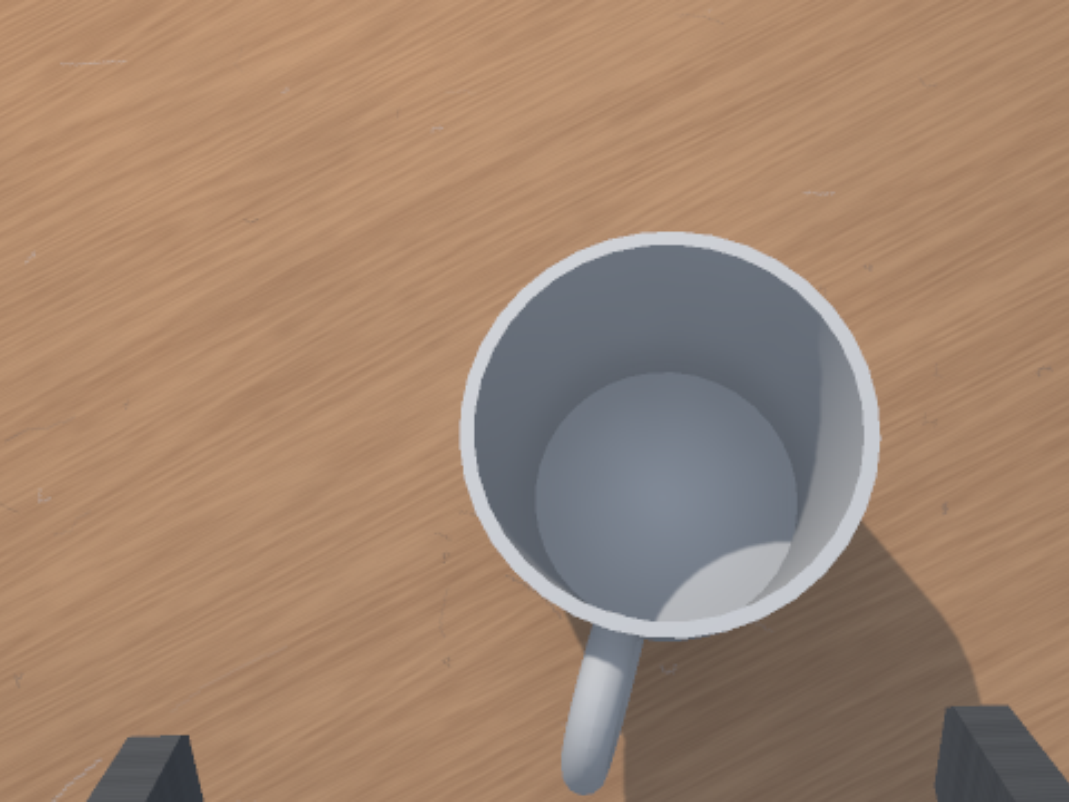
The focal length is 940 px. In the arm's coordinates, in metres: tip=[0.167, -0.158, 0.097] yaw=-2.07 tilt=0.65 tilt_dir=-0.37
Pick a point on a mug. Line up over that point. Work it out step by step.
Mug: at (664, 451)
Where the gripper would land, going straight down: (607, 713)
Gap right in the picture: about 0.017 m
Gap up in the picture: about 0.070 m
Picture right, in the arm's axes = (cos(yaw), sin(yaw)) = (cos(-2.07), sin(-2.07)) = (-0.479, -0.878)
Picture up, in the arm's axes = (-sin(yaw), cos(yaw)) = (0.878, -0.479)
Move = gap right * picture right + gap up * picture up = 0.017 * (-0.479, -0.878) + 0.070 * (0.878, -0.479) = (0.053, -0.048) m
New position = tip + move = (0.167, -0.158) + (0.053, -0.048) = (0.220, -0.206) m
Distance to move = sqrt(0.053^2 + (-0.048)^2) = 0.072 m
Lined up before moving (within 0.02 m)? 0.072 >= 0.02, so no
